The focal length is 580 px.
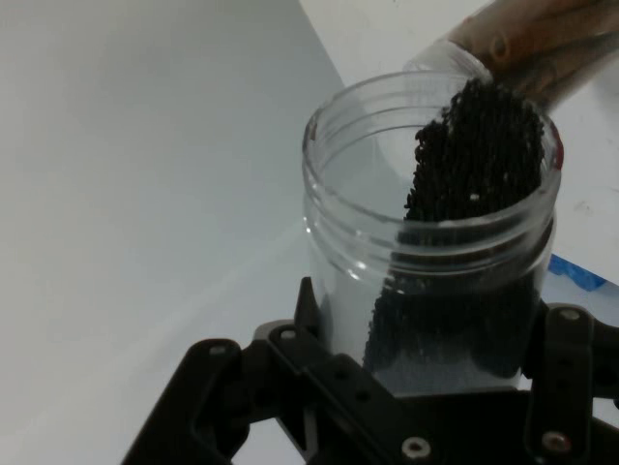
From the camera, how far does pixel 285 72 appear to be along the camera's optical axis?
2.807ft

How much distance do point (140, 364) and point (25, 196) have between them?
1.082ft

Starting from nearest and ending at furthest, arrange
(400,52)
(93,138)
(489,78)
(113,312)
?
(489,78)
(400,52)
(93,138)
(113,312)

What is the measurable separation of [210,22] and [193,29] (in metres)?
0.024

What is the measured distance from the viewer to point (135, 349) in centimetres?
92.3

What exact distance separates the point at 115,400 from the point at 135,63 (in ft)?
1.663

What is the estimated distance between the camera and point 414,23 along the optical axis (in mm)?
525

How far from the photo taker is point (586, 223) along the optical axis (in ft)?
1.629

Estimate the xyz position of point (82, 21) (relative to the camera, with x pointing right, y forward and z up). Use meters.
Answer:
(-0.263, 0.683, 0.243)

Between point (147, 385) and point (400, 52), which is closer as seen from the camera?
point (400, 52)

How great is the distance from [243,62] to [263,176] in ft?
0.604

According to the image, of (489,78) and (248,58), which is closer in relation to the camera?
(489,78)

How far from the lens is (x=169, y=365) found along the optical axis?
924mm

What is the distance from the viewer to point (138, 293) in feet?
2.935

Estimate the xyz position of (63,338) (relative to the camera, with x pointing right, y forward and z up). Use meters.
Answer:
(-0.360, 0.861, -0.156)

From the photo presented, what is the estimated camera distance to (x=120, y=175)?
0.793 meters

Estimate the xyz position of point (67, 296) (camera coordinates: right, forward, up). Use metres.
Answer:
(-0.343, 0.833, -0.092)

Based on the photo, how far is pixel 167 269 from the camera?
90.4cm

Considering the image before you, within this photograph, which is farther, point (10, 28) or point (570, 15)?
point (10, 28)

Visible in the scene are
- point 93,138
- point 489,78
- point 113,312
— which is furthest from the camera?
point 113,312

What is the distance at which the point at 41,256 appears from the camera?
785mm

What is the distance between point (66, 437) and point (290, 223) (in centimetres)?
47.9

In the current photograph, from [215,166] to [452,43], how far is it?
614 millimetres
